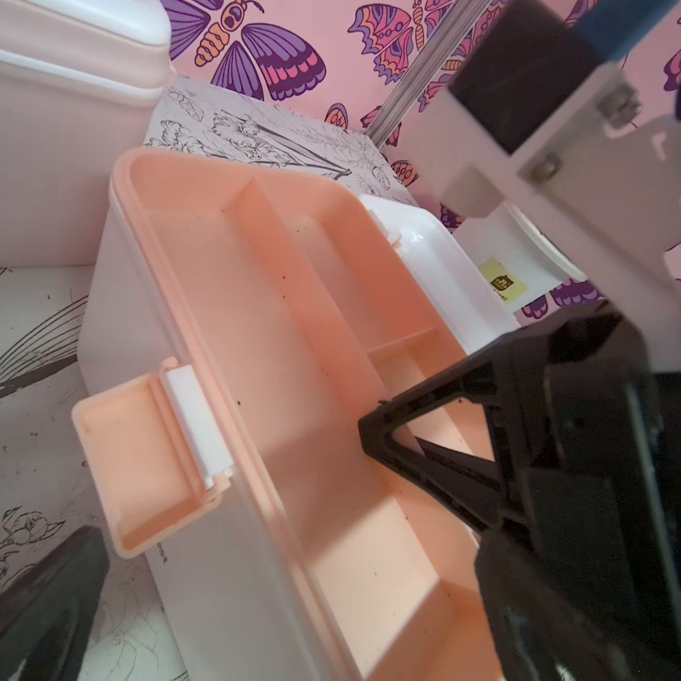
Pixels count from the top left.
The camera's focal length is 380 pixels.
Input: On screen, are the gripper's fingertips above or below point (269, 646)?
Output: above
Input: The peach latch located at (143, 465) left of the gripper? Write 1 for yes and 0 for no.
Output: 1
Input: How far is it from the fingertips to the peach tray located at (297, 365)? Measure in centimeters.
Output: roughly 10.0 centimeters
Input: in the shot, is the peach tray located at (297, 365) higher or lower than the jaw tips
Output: higher
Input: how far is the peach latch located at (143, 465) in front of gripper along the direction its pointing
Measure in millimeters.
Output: roughly 19 millimeters
